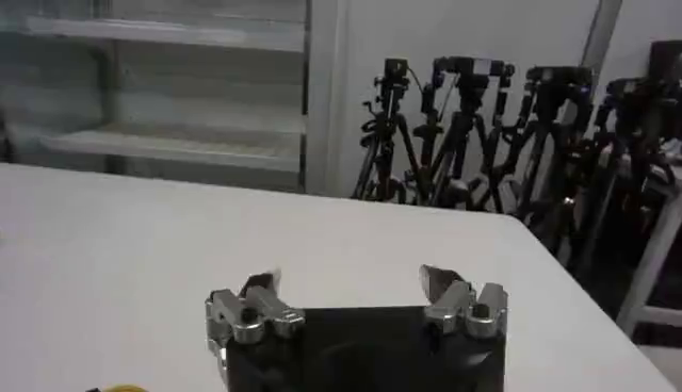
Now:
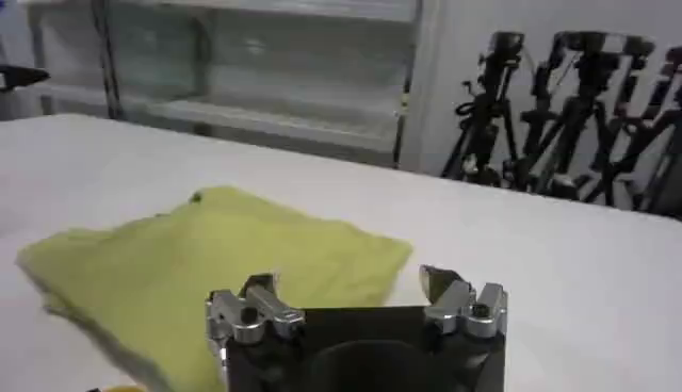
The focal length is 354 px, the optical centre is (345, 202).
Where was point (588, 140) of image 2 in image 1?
[473, 148]
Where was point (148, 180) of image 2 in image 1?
[27, 224]
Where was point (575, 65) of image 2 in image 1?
[456, 85]
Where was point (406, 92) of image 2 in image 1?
[304, 113]
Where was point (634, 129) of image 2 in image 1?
[510, 137]
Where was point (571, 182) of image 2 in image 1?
[465, 186]
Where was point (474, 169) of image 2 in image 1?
[378, 183]
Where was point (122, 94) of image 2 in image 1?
[9, 129]
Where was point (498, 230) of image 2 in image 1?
[361, 240]
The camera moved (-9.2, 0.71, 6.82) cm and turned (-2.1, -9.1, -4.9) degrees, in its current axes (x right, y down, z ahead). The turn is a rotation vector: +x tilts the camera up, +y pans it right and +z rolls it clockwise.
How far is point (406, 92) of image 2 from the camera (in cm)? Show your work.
Same point in image 1: (304, 113)
Lens distortion: small
Corrected for the turn = (304, 113) rotated by (2.1, 9.1, 4.9) degrees = (369, 99)
Shift in x = 369 − 406 = -37 px
Pixels from centre = 369 − 345 = 24 px
Depth = (focal length × move right − pixels from centre × move ahead) / shift = (354 × (-9.2) − 24 × 6.82) / (-37) = (-3256.8 − 163.68) / (-37) = -3420.48 / (-37) = 92.4 cm
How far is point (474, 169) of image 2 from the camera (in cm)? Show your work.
Same point in image 1: (378, 183)
Lens distortion: small
Corrected for the turn = (378, 183) rotated by (2.1, 9.1, 4.9) degrees = (438, 175)
Shift in x = 438 − 474 = -36 px
Pixels from centre = 438 − 345 = 93 px
Depth = (focal length × move right − pixels from centre × move ahead) / shift = (354 × (-9.2) − 93 × 6.82) / (-36) = (-3256.8 − 634.26) / (-36) = -3891.06 / (-36) = 108.1 cm
